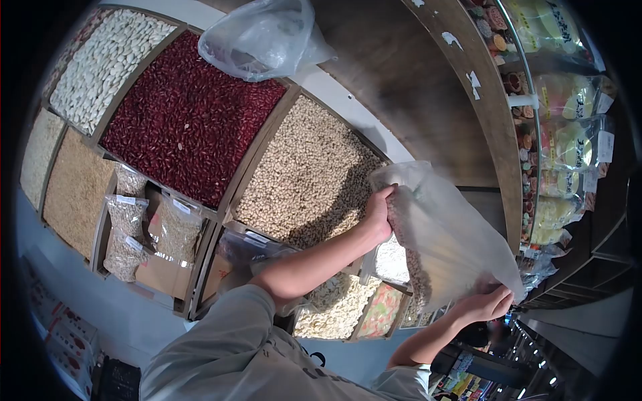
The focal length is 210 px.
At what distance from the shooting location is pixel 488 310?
0.709ft

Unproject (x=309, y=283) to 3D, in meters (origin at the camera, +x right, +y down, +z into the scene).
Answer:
(-0.040, 0.128, 0.364)

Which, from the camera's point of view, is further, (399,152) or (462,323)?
(399,152)

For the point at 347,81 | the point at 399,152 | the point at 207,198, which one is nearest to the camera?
the point at 207,198

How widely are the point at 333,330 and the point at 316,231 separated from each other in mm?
484

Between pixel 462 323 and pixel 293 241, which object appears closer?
pixel 462 323

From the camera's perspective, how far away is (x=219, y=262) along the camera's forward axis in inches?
21.07

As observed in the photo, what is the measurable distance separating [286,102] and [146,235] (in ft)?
1.739

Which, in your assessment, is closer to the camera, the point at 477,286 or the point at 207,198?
the point at 477,286

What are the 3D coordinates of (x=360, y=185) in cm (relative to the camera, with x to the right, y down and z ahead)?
(7.7, -7.4, 52.1)

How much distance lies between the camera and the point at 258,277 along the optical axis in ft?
1.120

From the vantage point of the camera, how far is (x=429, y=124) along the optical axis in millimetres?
580

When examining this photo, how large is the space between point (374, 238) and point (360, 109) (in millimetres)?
395

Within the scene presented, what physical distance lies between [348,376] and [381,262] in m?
1.917

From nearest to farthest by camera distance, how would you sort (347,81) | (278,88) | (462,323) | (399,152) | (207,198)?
(462,323) → (207,198) → (278,88) → (347,81) → (399,152)

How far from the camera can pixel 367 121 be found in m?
0.566

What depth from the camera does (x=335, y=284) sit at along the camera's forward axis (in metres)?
0.682

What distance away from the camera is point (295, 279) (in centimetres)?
35.0

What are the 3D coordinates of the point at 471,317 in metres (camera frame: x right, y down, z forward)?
(0.227, 0.167, 0.240)

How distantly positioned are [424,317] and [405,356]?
1158 mm

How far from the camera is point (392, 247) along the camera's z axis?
2.020 feet

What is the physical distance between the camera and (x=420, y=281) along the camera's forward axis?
352 millimetres

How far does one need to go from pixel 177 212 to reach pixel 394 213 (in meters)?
0.519
